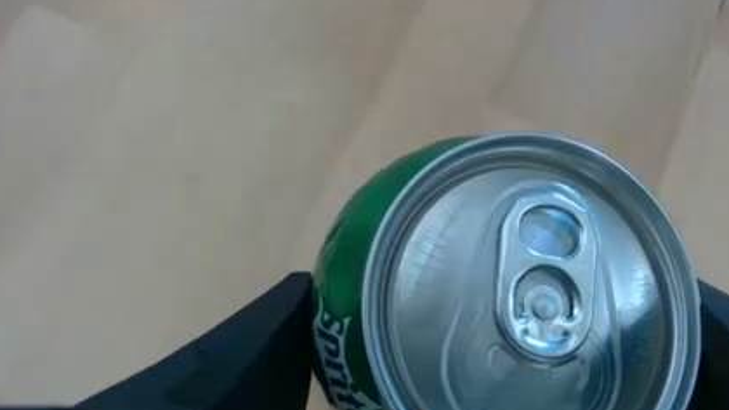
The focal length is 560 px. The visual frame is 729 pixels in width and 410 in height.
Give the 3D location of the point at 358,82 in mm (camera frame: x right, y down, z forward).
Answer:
(-2, -55, 255)

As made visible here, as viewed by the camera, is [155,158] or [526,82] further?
[526,82]

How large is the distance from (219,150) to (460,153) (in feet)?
0.574

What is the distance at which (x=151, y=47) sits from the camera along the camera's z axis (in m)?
0.247

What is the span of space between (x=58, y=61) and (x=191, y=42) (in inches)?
2.10

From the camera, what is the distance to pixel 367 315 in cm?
7.9

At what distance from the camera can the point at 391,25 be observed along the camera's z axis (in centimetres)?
26.3

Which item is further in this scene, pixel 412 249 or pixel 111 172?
pixel 111 172

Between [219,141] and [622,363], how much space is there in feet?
0.646

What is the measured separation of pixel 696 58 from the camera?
11.08 inches

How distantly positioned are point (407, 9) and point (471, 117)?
0.060 m

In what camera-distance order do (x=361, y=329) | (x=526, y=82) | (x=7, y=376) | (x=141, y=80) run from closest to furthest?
1. (x=361, y=329)
2. (x=7, y=376)
3. (x=141, y=80)
4. (x=526, y=82)

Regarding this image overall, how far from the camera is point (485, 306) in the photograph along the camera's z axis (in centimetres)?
8.0

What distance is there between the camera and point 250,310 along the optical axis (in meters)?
0.089

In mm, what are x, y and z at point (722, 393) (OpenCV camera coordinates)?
(48, 25, 71)

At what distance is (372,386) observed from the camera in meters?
0.078

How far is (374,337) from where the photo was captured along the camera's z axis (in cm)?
7.9

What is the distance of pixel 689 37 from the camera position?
11.16 inches

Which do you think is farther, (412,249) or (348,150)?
(348,150)

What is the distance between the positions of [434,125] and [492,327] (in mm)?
184

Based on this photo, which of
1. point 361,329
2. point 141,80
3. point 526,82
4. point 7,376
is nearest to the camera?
point 361,329

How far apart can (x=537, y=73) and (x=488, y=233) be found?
0.208 m

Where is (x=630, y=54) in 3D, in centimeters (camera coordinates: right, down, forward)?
(13.7, -7.7, 27.6)
